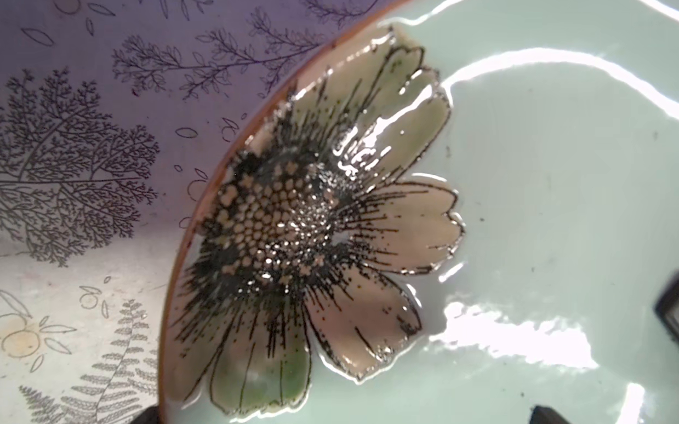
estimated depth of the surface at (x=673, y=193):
11.1cm
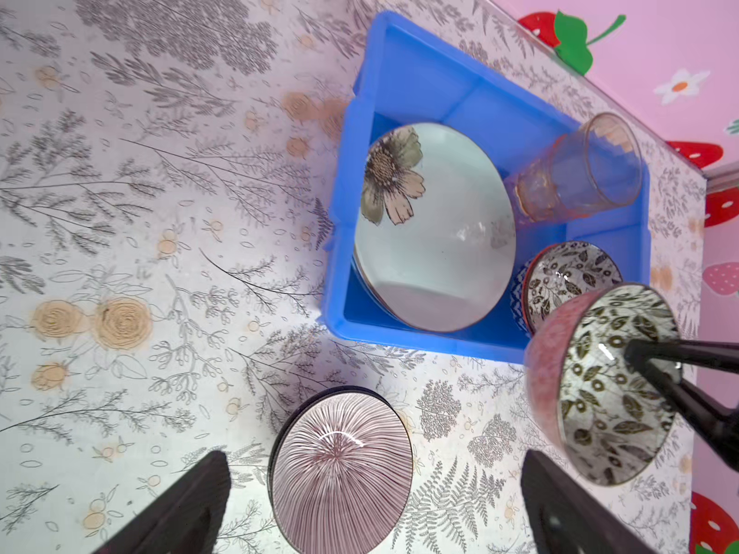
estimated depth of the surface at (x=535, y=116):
31.5cm
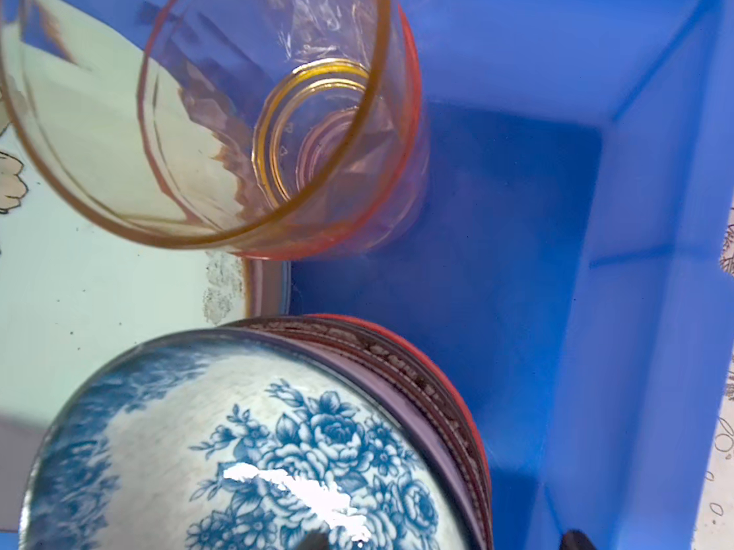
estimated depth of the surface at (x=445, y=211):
20.9cm
